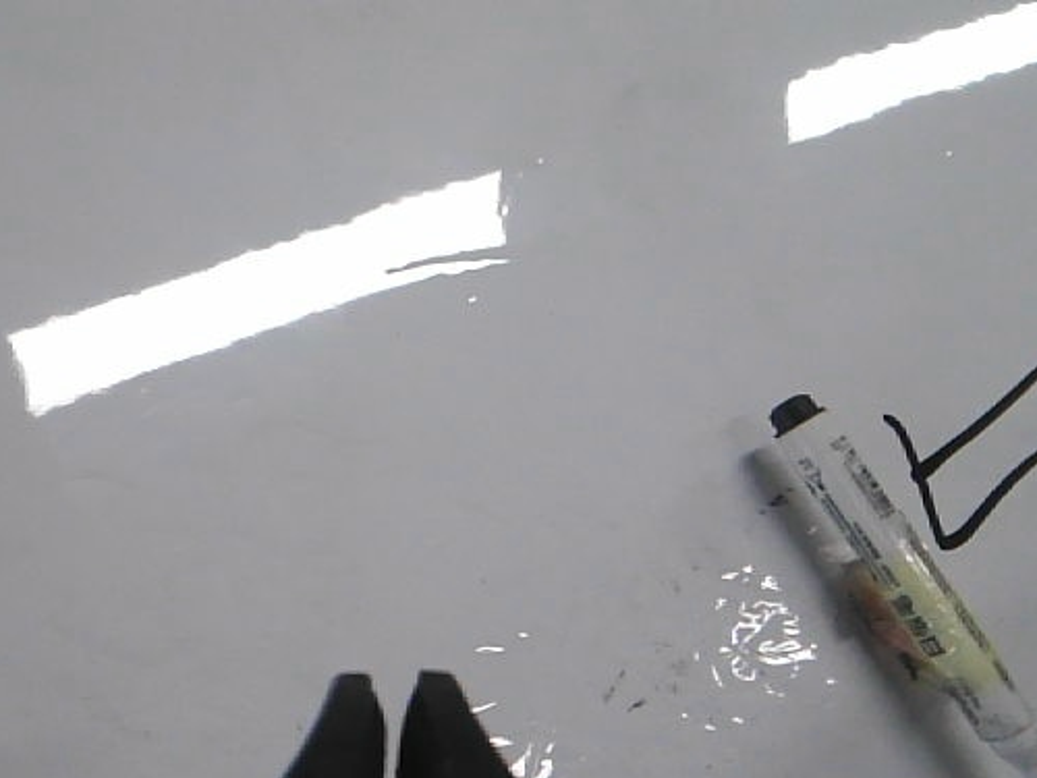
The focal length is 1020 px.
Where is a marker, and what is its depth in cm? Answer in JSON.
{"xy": [899, 590], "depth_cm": 28.7}
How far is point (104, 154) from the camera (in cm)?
28.7
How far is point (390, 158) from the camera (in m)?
0.310
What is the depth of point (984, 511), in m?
0.323
